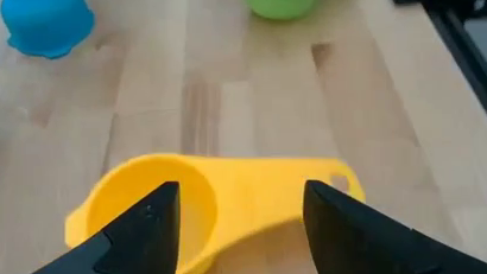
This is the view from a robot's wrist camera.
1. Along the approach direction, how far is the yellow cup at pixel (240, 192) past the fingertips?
Something like 0.059 m.
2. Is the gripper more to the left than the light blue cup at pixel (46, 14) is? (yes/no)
no
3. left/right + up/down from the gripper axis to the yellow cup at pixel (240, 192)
It's 0.005 m to the right and 0.028 m down.
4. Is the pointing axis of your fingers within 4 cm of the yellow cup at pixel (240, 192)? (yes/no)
yes
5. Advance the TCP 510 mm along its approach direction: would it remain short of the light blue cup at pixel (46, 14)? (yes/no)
no
